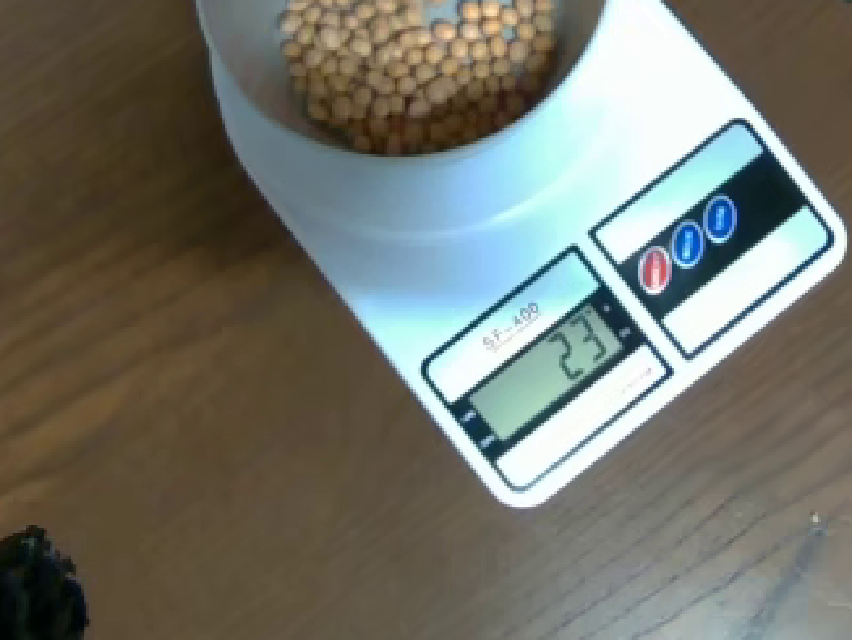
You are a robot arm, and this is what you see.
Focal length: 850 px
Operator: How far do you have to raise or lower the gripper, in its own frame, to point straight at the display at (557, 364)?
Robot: down: 7.4 cm
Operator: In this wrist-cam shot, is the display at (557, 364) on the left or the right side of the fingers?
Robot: right
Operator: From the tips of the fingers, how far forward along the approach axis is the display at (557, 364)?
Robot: 17.5 cm
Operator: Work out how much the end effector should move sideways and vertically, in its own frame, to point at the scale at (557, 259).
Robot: right: 2.7 cm / down: 4.3 cm
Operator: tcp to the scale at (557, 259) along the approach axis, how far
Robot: 19.3 cm
